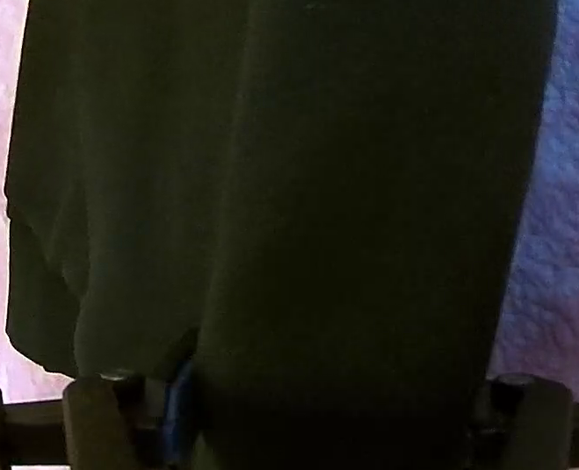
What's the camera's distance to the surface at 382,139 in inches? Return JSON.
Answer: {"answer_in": 3.9}
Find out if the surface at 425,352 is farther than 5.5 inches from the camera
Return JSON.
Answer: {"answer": false}
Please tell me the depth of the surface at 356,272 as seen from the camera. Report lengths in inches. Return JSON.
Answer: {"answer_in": 4.0}
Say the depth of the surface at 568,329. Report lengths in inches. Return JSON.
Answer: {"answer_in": 5.0}
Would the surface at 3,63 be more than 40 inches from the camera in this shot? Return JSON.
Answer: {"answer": false}
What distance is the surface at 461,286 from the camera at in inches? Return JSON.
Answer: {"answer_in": 4.0}
